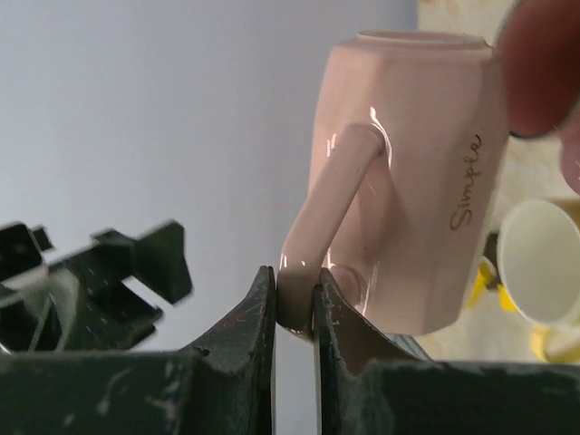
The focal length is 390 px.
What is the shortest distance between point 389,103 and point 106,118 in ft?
2.085

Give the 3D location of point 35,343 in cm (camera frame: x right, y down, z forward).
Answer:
(-15.7, 7.8, 24.8)

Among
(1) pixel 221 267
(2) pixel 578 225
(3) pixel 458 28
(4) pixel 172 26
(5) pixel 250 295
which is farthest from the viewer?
(1) pixel 221 267

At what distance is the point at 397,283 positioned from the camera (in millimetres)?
130

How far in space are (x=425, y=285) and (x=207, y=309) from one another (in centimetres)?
65.2

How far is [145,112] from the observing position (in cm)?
65.7

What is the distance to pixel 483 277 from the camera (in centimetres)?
46.2

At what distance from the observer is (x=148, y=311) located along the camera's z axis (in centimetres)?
31.9

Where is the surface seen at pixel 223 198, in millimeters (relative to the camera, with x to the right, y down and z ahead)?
(-116, -32, 696)

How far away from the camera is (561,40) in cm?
21.9

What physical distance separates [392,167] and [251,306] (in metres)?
0.064

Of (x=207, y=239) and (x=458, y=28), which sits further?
(x=207, y=239)

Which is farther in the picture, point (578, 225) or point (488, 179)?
point (578, 225)

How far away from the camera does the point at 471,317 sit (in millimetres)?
505

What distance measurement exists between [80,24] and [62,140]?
7.23 inches

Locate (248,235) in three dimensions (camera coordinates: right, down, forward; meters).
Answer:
(-0.073, 0.032, 0.713)

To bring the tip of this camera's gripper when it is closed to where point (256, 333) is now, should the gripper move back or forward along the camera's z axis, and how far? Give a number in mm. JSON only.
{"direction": "back", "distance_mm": 64}

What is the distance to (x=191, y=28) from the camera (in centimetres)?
64.1

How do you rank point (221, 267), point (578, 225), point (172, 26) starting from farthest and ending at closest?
1. point (221, 267)
2. point (172, 26)
3. point (578, 225)

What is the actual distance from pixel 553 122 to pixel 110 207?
65.3 cm

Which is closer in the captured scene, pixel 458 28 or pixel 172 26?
pixel 458 28

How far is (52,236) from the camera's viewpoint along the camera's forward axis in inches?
26.68

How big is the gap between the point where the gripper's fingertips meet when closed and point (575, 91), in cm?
17.5

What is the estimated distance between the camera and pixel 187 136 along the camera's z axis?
0.671 meters

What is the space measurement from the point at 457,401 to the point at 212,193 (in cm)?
68.0

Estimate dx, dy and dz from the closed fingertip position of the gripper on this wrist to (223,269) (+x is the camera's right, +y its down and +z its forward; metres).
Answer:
(-0.124, 0.073, 0.571)

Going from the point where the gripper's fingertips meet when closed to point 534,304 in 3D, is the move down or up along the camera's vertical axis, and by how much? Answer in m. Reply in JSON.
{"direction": "down", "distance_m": 0.038}
